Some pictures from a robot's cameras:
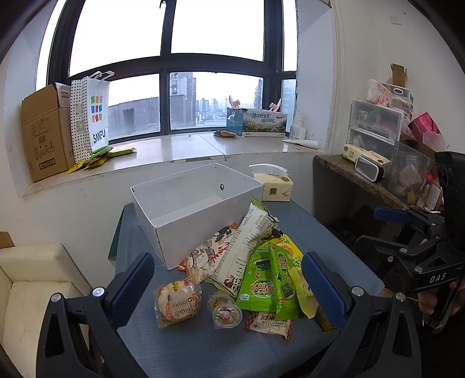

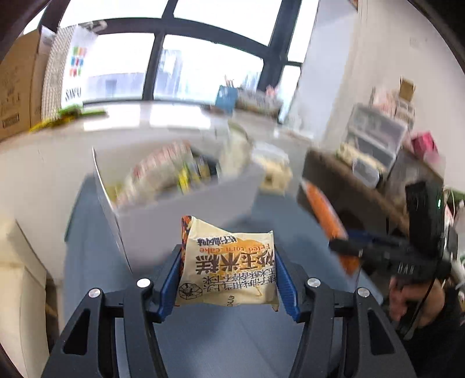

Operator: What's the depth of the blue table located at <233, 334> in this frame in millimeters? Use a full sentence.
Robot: In this image, the depth of the blue table located at <233, 334> is roughly 186 millimetres.
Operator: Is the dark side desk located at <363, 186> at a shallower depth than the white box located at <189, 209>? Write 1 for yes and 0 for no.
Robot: 0
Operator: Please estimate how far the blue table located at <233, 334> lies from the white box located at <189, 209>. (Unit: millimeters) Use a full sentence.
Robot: The straight-line distance between the blue table located at <233, 334> and the white box located at <189, 209> is 182 millimetres.
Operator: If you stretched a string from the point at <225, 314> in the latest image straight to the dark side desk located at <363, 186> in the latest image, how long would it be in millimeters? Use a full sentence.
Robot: As the crow flies, the point at <225, 314> in the latest image to the dark side desk located at <363, 186> in the latest image is 635 millimetres.
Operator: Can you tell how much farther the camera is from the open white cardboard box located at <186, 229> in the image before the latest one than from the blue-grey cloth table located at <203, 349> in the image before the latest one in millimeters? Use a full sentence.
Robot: Relative to the camera, the open white cardboard box located at <186, 229> in the image before the latest one is deeper than the blue-grey cloth table located at <203, 349> in the image before the latest one by 127 millimetres.
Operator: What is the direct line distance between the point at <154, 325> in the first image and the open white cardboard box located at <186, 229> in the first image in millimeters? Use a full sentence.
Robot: Measured point to point, the point at <154, 325> in the first image and the open white cardboard box located at <186, 229> in the first image are 196 millimetres apart.
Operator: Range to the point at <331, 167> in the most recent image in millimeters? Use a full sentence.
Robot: From the lens, the point at <331, 167> in the most recent image is about 647 millimetres away.
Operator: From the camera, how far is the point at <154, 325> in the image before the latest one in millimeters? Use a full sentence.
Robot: From where the picture was taken, the point at <154, 325> in the image before the latest one is about 239 millimetres away.
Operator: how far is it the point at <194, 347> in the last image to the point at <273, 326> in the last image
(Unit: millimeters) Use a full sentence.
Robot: In the real scene, the point at <194, 347> in the last image and the point at <273, 326> in the last image are separated by 114 millimetres, point to point.
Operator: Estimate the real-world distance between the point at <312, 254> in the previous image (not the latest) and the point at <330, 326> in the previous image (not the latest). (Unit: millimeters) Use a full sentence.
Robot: The estimated distance from the point at <330, 326> in the previous image (not the latest) to the point at <312, 254> in the previous image (not the latest) is 254 millimetres.
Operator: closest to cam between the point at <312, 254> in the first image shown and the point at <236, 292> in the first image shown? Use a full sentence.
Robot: The point at <312, 254> in the first image shown and the point at <236, 292> in the first image shown differ in depth, and the closer of them is the point at <312, 254> in the first image shown.
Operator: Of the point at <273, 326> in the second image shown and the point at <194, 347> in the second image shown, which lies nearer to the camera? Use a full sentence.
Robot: Of the point at <273, 326> in the second image shown and the point at <194, 347> in the second image shown, the shallower in depth is the point at <194, 347> in the second image shown.
